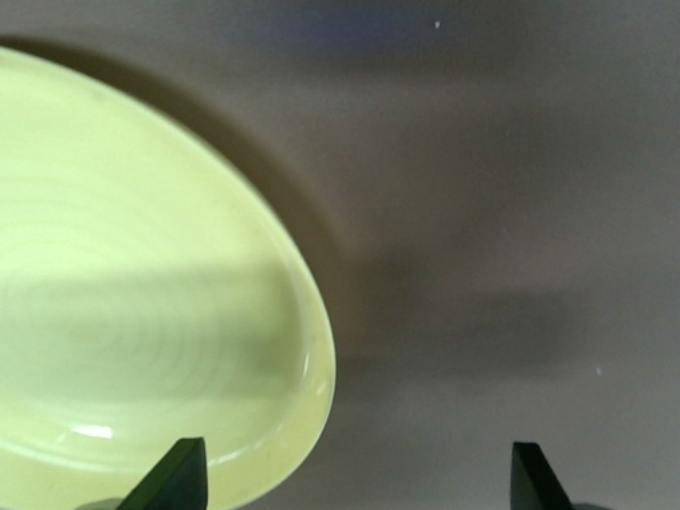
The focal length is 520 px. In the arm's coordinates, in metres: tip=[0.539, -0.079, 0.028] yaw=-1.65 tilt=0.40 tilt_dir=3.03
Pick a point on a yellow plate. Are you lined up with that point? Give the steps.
Yellow plate: pixel (145, 312)
Spot straight below the gripper: (369, 373)
Gap right in the picture ≈ -0.077 m
Gap up in the picture ≈ 0.030 m
Picture right, in the arm's axes = (cos(yaw), sin(yaw)) = (cos(-1.65), sin(-1.65)) = (-0.079, -0.997)
Picture up, in the arm's axes = (-sin(yaw), cos(yaw)) = (0.997, -0.079)
Move = gap right × picture right + gap up × picture up = -0.077 × (-0.079, -0.997) + 0.030 × (0.997, -0.079) = (0.036, 0.074) m
New position = tip + move = (0.539, -0.079) + (0.036, 0.074) = (0.575, -0.005) m
Distance to move = √(0.036² + 0.074²) = 0.082 m
Lined up (within 0.02 m)? 0.082 ≥ 0.02, so no
